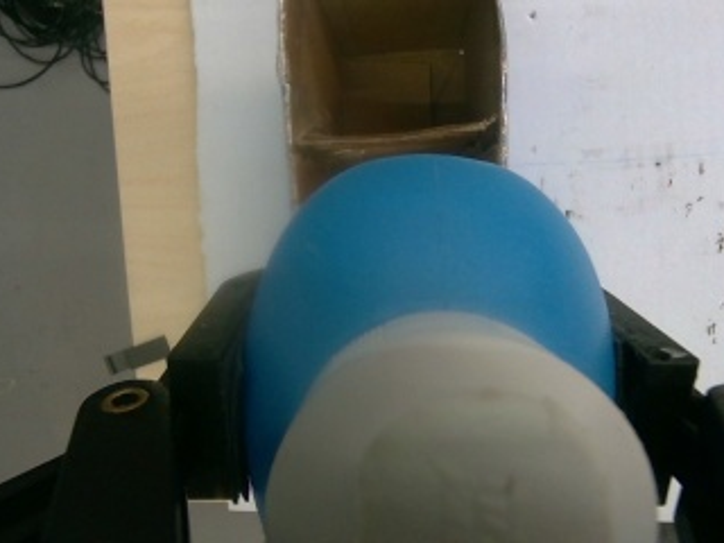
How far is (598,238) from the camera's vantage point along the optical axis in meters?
0.39

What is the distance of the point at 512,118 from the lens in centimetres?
38.6

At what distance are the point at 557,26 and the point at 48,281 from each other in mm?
1199

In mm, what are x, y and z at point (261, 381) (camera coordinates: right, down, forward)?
(-16, 17, 78)

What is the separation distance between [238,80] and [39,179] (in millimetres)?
968

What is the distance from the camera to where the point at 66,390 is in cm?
117.4

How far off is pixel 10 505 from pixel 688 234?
1.450 ft

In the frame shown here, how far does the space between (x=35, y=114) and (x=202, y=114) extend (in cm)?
96.0

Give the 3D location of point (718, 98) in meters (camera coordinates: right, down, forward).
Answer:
(0.268, -0.130, 0.370)

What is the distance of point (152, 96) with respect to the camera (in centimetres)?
43.1

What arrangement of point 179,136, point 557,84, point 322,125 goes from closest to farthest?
point 322,125, point 557,84, point 179,136

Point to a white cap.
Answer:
(458, 435)

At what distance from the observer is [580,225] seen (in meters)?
0.39

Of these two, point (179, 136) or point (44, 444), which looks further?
point (44, 444)

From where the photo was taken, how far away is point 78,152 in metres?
1.11

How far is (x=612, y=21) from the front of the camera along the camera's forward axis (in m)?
0.37

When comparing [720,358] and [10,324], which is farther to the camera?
[10,324]

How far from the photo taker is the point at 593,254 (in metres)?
0.39
